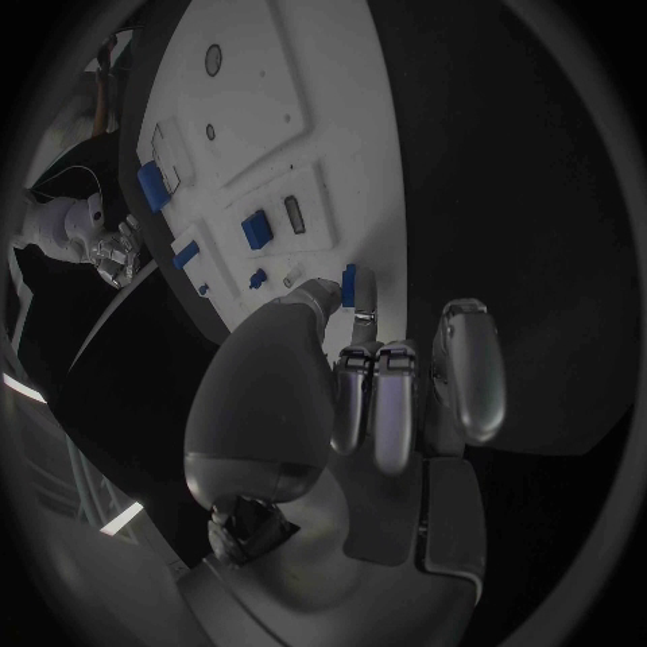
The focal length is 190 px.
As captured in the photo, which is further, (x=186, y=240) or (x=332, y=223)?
(x=186, y=240)

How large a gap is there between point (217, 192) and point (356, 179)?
14.9 centimetres

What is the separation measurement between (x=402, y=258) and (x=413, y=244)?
0.011 metres

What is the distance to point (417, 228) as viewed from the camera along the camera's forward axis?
0.105 m

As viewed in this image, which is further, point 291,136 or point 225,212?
point 225,212

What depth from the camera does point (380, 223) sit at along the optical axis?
0.358 ft

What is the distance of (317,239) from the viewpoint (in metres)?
0.131

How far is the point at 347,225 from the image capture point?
0.400 ft

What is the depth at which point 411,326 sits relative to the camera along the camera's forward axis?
0.157 metres

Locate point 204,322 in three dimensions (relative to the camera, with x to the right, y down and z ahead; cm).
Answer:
(-39.6, -0.5, 51.9)

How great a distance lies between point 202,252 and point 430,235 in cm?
26.9

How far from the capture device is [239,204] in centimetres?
14.2

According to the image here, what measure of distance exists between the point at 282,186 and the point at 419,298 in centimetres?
12.4

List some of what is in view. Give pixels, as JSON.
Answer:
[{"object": "board", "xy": [258, 96]}]

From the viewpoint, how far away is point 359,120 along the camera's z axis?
0.250ft

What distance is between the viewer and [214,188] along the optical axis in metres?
0.152

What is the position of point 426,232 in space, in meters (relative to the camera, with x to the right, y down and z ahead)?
(0.065, -0.048, 0.103)

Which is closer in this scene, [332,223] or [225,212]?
[332,223]
